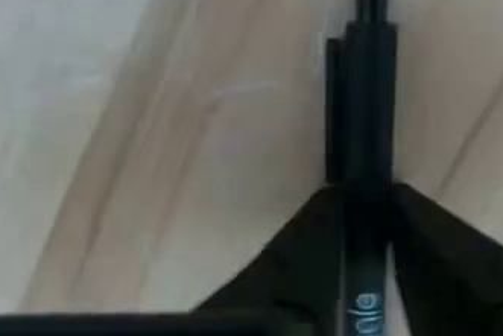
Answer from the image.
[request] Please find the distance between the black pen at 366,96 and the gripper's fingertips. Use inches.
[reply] 1.6 in
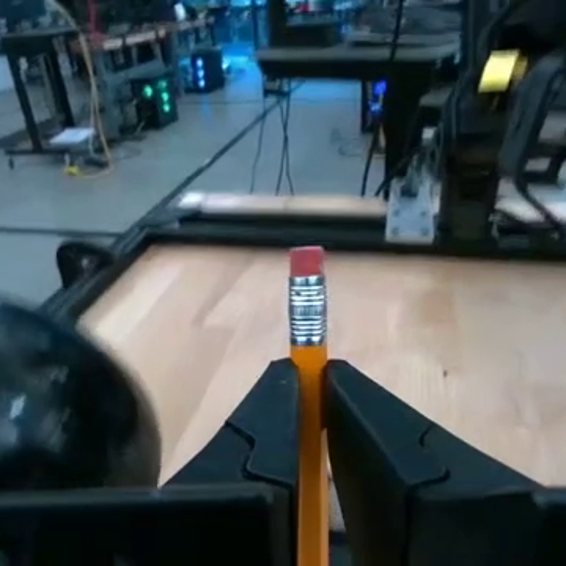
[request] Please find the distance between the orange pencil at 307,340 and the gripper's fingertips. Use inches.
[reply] 0.4 in
